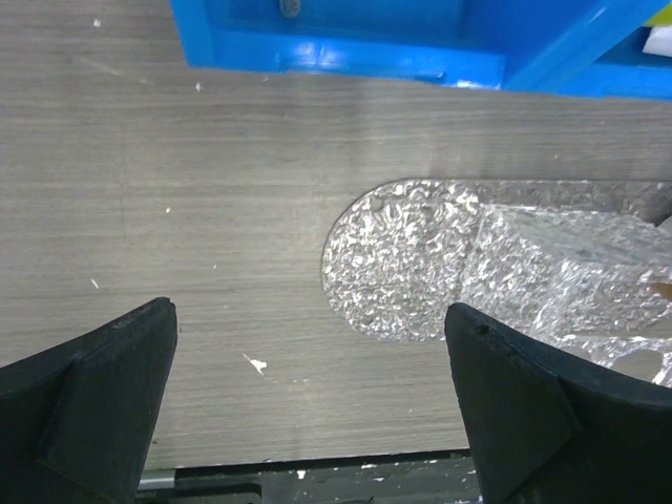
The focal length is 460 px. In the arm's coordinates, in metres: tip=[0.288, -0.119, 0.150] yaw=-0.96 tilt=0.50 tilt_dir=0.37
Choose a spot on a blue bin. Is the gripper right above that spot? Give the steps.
Blue bin: pixel (557, 46)
Spot straight below the gripper: (283, 199)
Gap right in the image ≈ 0.100 m
Gap up in the image ≈ 0.082 m
Image right, in the arm's axes = (cos(yaw), sin(yaw)) = (cos(-0.96), sin(-0.96)) = (0.574, -0.819)
Image up, in the arm's axes = (-sin(yaw), cos(yaw)) = (0.819, 0.574)
Move = gap right × image right + gap up × image up = 0.100 × (0.574, -0.819) + 0.082 × (0.819, 0.574) = (0.125, -0.035) m
Target = tip + move = (0.288, -0.119) + (0.125, -0.035) = (0.413, -0.154) m
Length of the move = √(0.125² + (-0.035)²) = 0.130 m
Lined up (within 0.02 m)? 0.130 ≥ 0.02, so no
